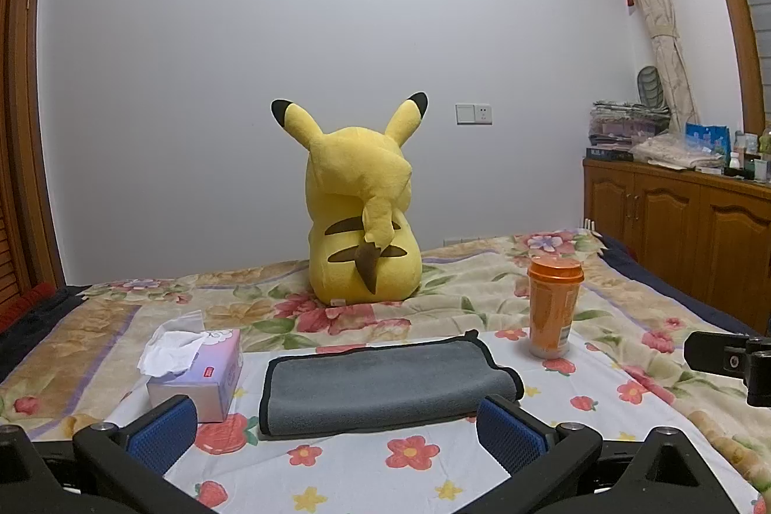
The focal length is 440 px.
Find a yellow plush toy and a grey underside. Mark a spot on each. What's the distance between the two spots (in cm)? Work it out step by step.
Yellow plush toy: pixel (363, 245), depth ~ 82.5 cm
Grey underside: pixel (409, 385), depth ~ 52.9 cm
Difference in the image plane ~ 21.2 cm
Depth difference = 82.5 - 52.9 = 29.6 cm
Total distance = sqrt(difference in the image plane**2 + depth difference**2) = sqrt(21.2**2 + 29.6**2) = 36.4 cm
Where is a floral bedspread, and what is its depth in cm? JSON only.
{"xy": [80, 372], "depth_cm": 62.2}
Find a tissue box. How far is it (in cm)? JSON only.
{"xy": [210, 380], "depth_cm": 48.2}
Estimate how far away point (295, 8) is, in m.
1.571
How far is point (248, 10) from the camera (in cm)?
155.2
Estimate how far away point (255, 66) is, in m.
1.644
